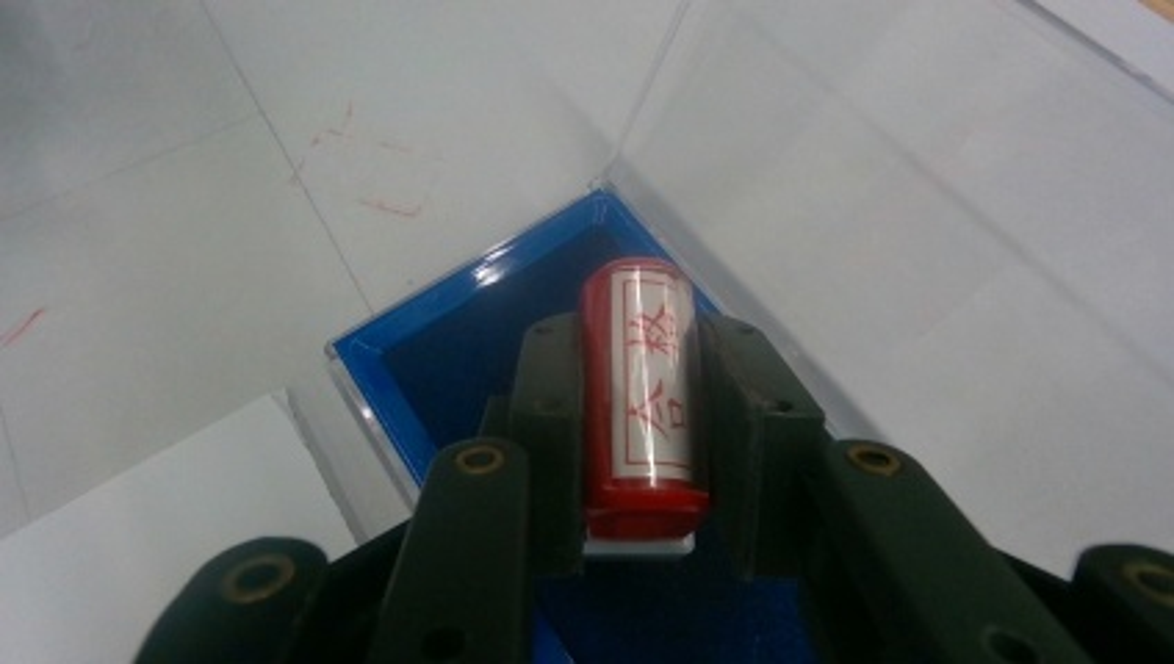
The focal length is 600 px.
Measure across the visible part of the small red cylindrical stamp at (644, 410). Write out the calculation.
Physical size ≈ 4.6 cm
Endpoints: (642, 258), (647, 537)
Size in the image = √((647 − 642)² + (537 − 258)²) = 279 px
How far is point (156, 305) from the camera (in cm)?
16.7
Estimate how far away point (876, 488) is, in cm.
6.5
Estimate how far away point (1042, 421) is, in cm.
15.9
